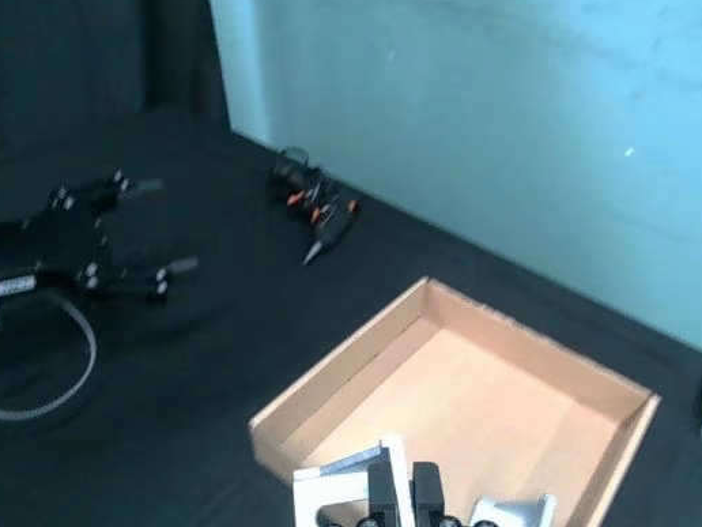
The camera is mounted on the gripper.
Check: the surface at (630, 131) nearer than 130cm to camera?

Yes.

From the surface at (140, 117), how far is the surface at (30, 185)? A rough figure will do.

~21cm.

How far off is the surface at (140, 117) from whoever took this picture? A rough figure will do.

~80cm.

